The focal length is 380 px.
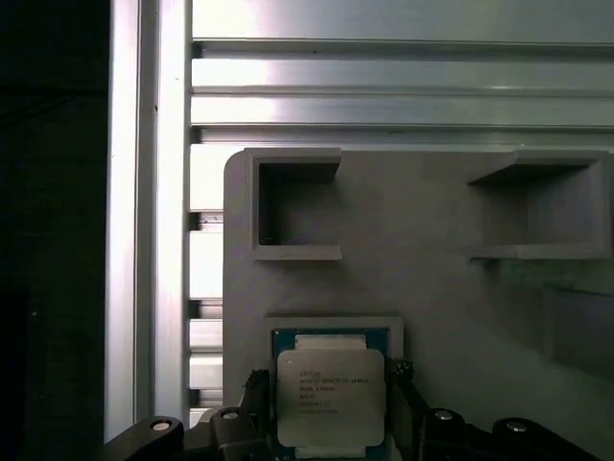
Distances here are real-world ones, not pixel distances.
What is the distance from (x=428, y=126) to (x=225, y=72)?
98 millimetres

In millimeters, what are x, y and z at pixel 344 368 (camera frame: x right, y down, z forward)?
(15, 52, 148)

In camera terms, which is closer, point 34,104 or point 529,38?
point 529,38

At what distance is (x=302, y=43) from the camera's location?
17.8cm

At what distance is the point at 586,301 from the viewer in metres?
0.145

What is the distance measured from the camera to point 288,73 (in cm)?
17.8

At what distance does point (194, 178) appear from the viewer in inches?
6.87

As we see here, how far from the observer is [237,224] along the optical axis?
16.8cm

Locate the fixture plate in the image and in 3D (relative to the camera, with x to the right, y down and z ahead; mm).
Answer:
(431,220), at (56, -7, 169)

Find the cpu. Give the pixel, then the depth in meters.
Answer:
(329,398), 0.147 meters

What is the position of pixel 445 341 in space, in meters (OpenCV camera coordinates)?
(0.062, 0.047, 0.167)

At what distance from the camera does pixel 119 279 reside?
171mm

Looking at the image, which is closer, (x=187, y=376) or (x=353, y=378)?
(x=353, y=378)

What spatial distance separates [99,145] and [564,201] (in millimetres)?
1113

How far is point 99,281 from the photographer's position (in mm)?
1000

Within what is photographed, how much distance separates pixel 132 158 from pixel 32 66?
1.151 metres

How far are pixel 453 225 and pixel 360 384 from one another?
0.080 metres

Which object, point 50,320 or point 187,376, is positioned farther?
point 50,320

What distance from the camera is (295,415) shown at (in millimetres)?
148
